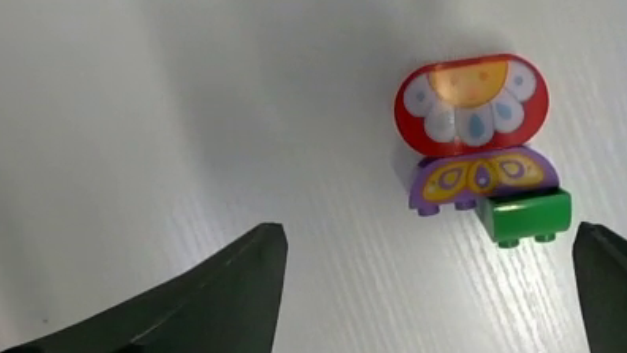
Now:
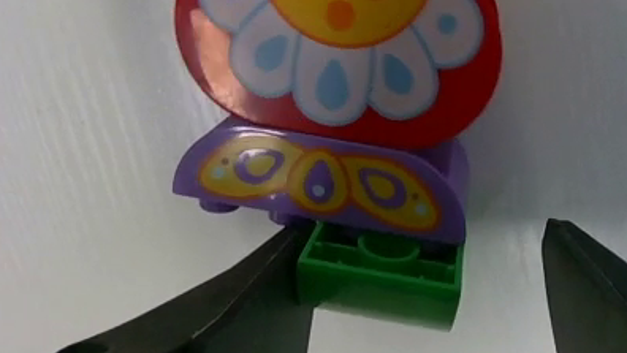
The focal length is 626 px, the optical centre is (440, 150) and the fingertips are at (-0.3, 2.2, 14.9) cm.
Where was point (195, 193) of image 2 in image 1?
[420, 201]
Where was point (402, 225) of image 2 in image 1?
[526, 184]
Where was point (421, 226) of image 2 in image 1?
[535, 182]
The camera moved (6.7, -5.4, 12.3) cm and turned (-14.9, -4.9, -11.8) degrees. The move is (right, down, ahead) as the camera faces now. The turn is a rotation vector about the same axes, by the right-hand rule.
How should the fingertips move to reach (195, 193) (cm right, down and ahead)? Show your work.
In image 1: (420, 201)
Lens distortion: small
Corrected for the turn = (420, 201) rotated by (14.9, 4.9, 11.8) degrees = (480, 38)
Disparity in x = 480 - 195 = 285 px
Pixels from centre = 480 - 440 = 40 px
Depth = (focal length * move right - pixels from centre * move ahead) / disparity = (626 * 6.7 - 40 * 12.3) / 285 = (4194.2 - 492) / 285 = 3702.2 / 285 = 13.0 cm
Right of the camera = (x - centre x) * depth / focal length = (195 - 440) * 13.0 / 626 = -5.1 cm
Down from the camera = (y - centre y) * depth / focal length = (193 - 150) * 13.0 / 626 = 0.9 cm
Offset = (right, down, depth) - fingertips = (-5.1, 0.9, 13.0) - (-0.3, 2.2, 14.9) = (-4.8, -1.3, -1.9) cm
Between the fingers? no
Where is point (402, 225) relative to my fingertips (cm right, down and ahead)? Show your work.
In image 1: (526, 184)
Lens distortion: small
Corrected for the turn = (526, 184) rotated by (14.9, 4.9, 11.8) degrees = (591, 43)
Disparity in x = 591 - 402 = 189 px
Pixels from centre = 591 - 440 = 151 px
Depth = (focal length * move right - pixels from centre * move ahead) / disparity = (626 * 6.7 - 151 * 12.3) / 189 = (4194.2 - 1857.3) / 189 = 2336.9 / 189 = 12.4 cm
Right of the camera = (x - centre x) * depth / focal length = (402 - 440) * 12.4 / 626 = -0.8 cm
Down from the camera = (y - centre y) * depth / focal length = (225 - 150) * 12.4 / 626 = 1.5 cm
Offset = (right, down, depth) - fingertips = (-0.8, 1.5, 12.4) - (-0.3, 2.2, 14.9) = (-0.5, -0.7, -2.5) cm
Between the fingers? no
